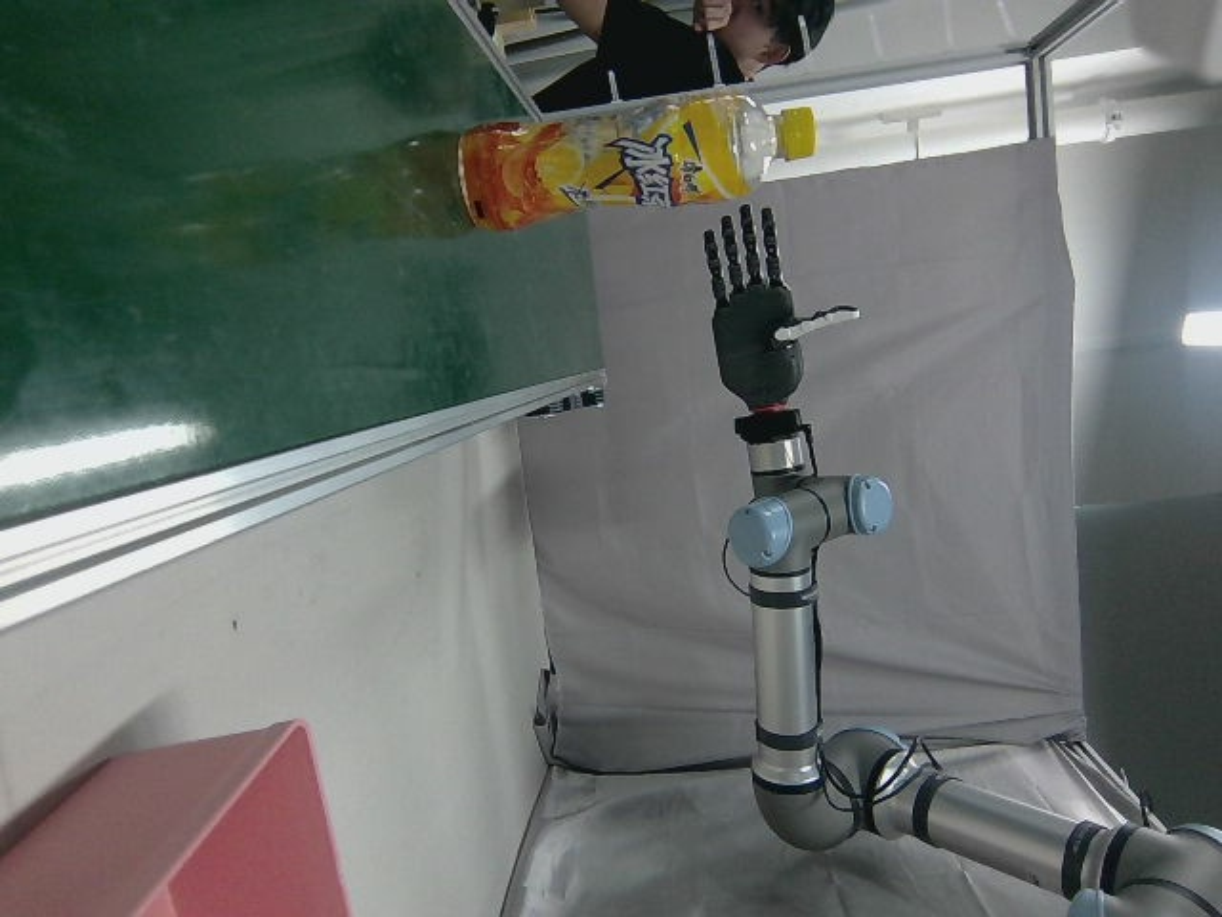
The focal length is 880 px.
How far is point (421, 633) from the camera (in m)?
0.958
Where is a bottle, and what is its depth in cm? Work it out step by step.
Position in the image: (611, 169)
Endpoints: (630, 107), (643, 205)
Apparent size = sqrt((643 - 630)^2 + (205 - 107)^2) = 99 px
Actual size: about 6.0 cm
Distance = focal length * actual size / apparent size = 880 * 6.0 / 99 = 53.3 cm
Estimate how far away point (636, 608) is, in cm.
157.2
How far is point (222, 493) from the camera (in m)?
0.239
